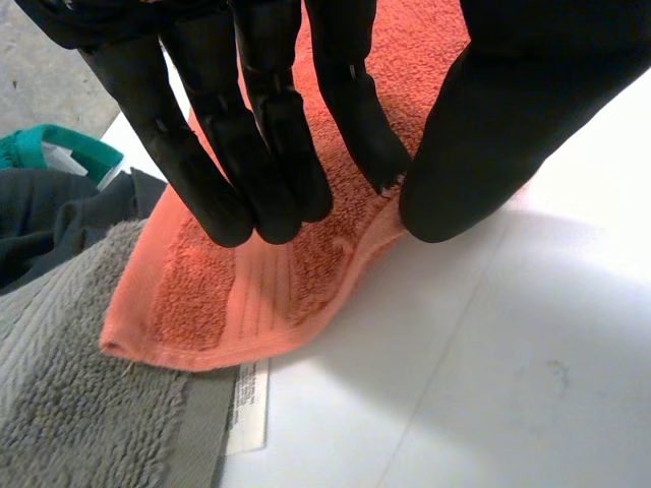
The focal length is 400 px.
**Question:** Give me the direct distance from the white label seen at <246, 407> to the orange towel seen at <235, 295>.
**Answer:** Approx. 4.1 centimeters.

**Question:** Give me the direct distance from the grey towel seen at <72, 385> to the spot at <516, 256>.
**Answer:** Approx. 14.6 centimeters.

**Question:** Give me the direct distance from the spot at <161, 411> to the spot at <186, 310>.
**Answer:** Approx. 3.7 centimeters.

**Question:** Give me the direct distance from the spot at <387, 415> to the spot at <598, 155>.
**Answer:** Approx. 9.5 centimeters.

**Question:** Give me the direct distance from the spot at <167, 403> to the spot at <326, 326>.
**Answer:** Approx. 6.0 centimeters.

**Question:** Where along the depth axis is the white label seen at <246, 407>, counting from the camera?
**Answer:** Approx. 14.2 centimeters.

